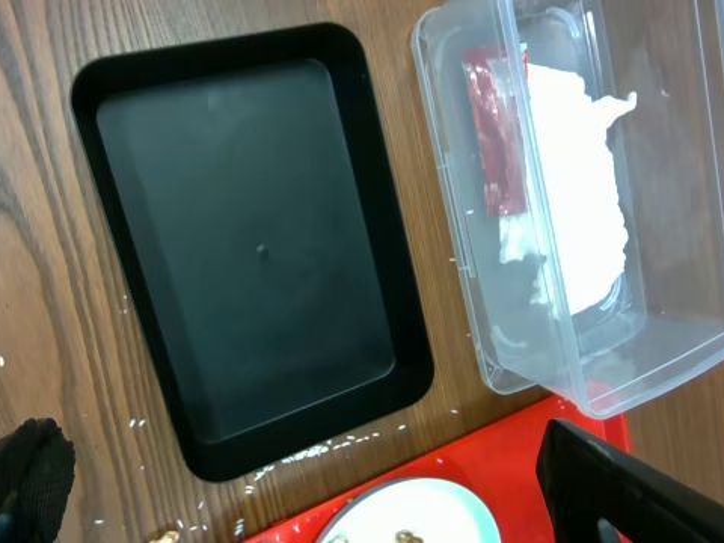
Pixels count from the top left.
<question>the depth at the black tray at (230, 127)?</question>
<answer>about 0.342 m</answer>
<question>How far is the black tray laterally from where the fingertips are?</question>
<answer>0.053 m left</answer>
